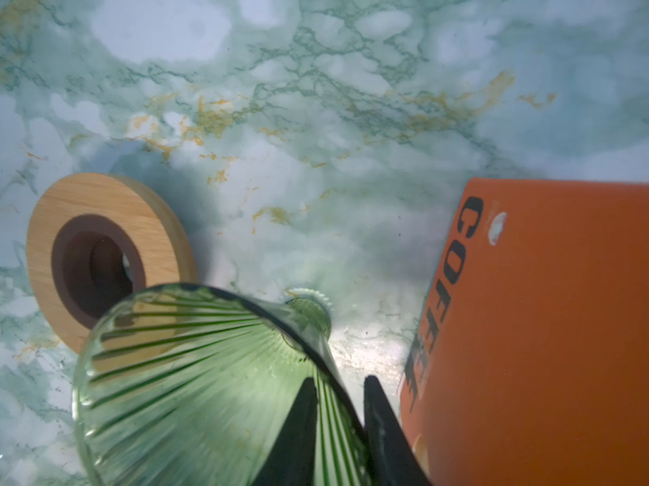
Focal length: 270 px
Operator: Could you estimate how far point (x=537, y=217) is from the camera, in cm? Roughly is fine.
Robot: 6 cm
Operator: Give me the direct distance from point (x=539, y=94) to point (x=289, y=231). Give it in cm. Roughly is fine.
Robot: 13 cm
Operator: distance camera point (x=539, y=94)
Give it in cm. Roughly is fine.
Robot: 11 cm
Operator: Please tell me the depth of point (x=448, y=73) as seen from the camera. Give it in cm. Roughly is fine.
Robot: 12 cm
